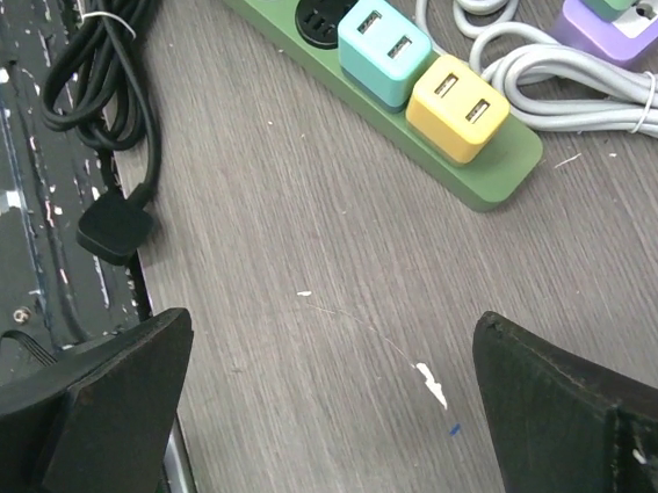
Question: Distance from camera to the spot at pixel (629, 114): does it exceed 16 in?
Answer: nope

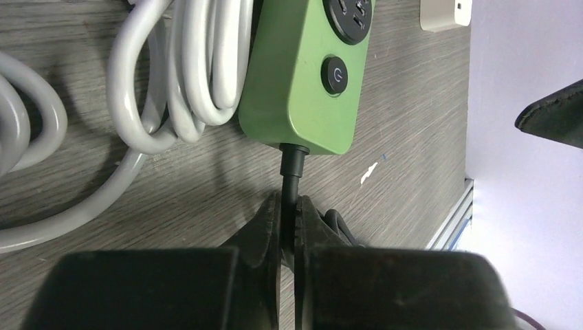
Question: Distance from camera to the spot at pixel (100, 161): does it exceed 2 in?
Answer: yep

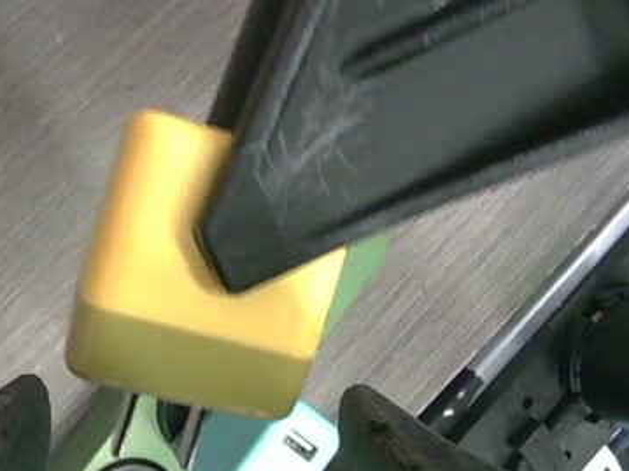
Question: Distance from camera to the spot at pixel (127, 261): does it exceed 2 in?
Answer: yep

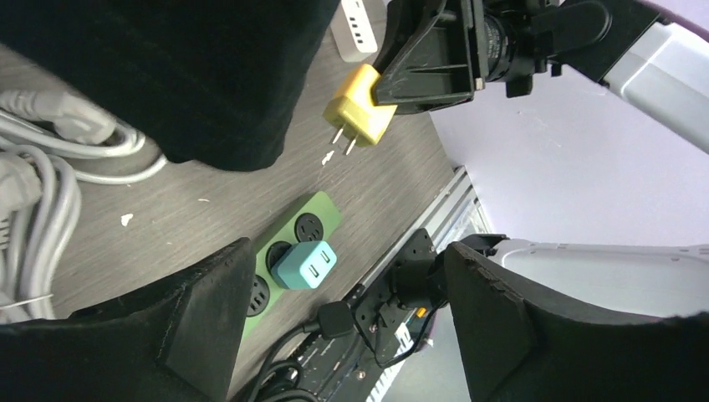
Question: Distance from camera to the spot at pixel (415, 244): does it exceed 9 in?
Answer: yep

